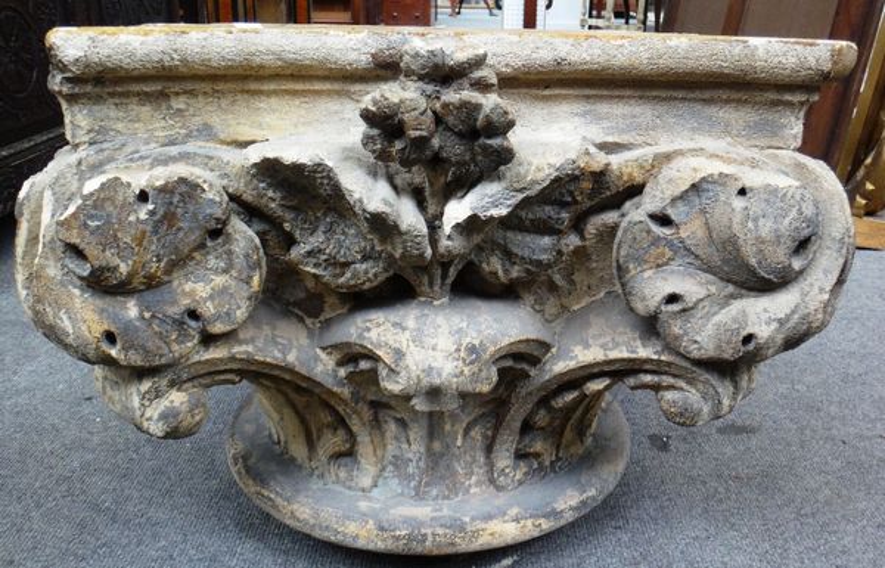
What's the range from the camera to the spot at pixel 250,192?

32.2 inches

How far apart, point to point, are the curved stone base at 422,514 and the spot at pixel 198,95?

13.7 inches

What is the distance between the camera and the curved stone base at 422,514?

36.4 inches

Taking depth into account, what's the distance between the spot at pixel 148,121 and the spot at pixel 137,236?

3.7 inches

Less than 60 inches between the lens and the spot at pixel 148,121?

Yes

